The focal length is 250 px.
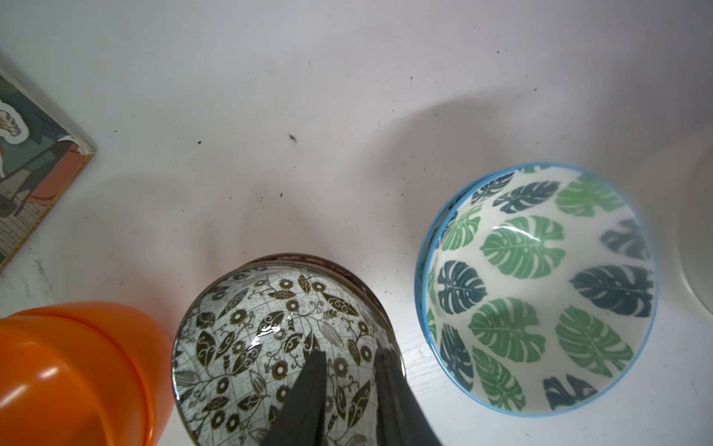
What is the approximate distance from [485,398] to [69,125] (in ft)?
1.069

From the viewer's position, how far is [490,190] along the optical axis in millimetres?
131

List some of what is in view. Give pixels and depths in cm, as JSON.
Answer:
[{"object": "top black-white bowl", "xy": [270, 336], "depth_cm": 16.7}]

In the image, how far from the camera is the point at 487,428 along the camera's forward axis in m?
0.201

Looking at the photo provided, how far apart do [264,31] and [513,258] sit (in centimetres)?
23.6

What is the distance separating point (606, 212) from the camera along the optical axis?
133mm

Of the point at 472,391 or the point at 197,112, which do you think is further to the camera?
the point at 197,112

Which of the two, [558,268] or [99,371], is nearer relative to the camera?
[99,371]

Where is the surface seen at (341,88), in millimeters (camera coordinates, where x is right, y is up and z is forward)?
(-8, 92, 189)

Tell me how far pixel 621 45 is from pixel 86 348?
38.7 cm

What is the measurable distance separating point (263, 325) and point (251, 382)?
0.107 feet

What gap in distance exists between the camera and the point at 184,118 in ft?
0.617

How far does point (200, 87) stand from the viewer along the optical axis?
0.187 m

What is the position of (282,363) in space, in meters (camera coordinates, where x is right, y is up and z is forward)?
(-0.047, -0.091, 0.168)

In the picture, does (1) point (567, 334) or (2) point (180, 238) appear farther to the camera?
(2) point (180, 238)

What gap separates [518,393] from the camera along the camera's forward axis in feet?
0.451

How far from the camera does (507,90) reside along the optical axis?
0.191m

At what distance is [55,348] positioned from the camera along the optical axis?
0.113m
